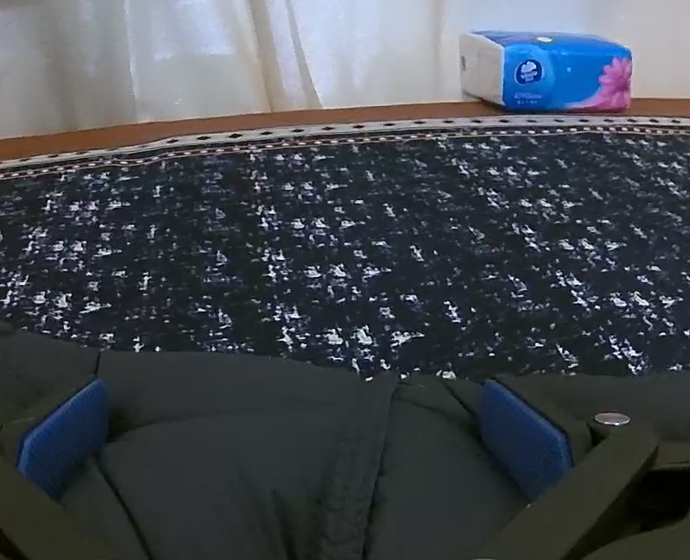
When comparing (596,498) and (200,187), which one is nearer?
(596,498)

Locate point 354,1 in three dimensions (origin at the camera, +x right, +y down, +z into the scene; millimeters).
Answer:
(10, -217, 470)

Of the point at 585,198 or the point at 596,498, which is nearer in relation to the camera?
the point at 596,498

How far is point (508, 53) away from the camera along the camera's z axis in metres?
0.449

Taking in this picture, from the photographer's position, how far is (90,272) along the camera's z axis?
0.815 feet

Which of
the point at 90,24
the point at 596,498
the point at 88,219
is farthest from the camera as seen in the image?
the point at 90,24

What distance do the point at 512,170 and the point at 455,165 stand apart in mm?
32

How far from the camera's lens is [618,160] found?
0.363m

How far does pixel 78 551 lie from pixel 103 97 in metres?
0.471

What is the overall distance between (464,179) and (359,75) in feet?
0.677

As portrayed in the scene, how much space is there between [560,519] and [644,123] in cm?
44.1

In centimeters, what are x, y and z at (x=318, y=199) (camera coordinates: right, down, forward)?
(-1.3, -3.8, 30.5)

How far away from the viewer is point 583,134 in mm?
406

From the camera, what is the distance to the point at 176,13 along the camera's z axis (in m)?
0.452

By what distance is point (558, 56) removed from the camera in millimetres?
447

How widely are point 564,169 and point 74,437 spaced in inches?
12.22

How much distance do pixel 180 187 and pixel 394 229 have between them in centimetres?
11.5

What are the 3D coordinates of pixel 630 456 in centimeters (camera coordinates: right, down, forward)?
(4.2, 2.5, 8.4)

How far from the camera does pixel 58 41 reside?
44.2 centimetres

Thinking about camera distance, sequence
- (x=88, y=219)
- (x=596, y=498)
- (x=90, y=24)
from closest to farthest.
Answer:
(x=596, y=498) → (x=88, y=219) → (x=90, y=24)

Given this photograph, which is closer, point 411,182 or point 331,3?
point 411,182

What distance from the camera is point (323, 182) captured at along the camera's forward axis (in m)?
0.326

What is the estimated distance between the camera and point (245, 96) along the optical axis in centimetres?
49.1
